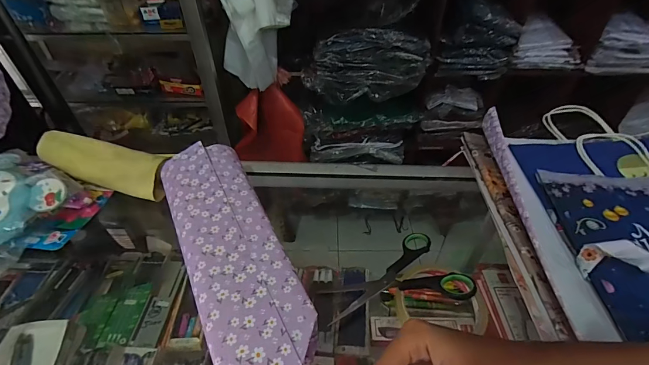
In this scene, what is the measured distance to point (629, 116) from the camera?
1.221 meters

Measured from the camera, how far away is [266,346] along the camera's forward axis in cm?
25.7

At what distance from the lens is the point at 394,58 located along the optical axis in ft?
3.384

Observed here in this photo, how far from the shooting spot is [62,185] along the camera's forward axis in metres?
0.430

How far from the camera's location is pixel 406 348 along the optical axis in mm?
219

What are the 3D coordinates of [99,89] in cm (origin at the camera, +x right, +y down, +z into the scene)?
(-78.2, -32.4, 114.8)

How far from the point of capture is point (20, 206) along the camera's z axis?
40.6cm

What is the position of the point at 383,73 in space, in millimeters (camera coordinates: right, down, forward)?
(187, -347, 1050)

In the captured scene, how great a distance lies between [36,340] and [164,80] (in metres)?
0.858

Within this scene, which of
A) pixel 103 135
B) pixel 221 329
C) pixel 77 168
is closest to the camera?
pixel 221 329

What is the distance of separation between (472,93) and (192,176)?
1.085 metres

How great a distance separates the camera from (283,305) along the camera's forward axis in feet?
0.935

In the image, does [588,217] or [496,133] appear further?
[496,133]

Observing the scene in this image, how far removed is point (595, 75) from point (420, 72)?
1.883 feet

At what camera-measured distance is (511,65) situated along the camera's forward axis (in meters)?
1.061

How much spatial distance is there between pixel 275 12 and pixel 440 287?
79.3 cm

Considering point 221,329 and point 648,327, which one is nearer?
point 221,329

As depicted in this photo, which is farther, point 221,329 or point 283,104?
point 283,104

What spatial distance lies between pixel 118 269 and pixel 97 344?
138 mm

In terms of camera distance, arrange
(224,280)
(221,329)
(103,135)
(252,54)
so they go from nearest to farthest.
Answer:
(221,329) → (224,280) → (252,54) → (103,135)

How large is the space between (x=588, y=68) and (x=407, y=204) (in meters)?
0.847

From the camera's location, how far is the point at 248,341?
261 mm

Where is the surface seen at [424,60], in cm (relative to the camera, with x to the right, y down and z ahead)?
(31.5, -38.5, 104.3)
